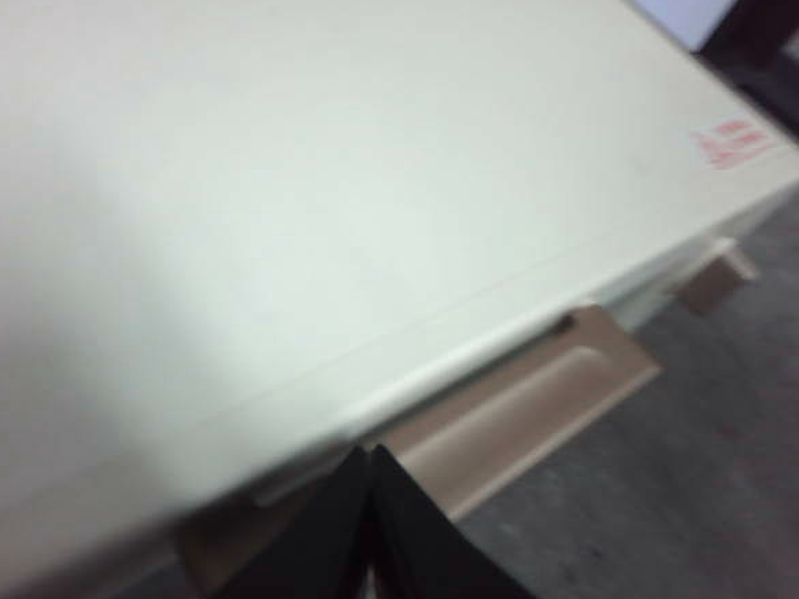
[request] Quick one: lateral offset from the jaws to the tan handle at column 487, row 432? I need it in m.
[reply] 0.027 meters to the right, approximately.
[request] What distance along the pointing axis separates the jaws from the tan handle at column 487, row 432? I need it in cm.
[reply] Still 2.5 centimeters.
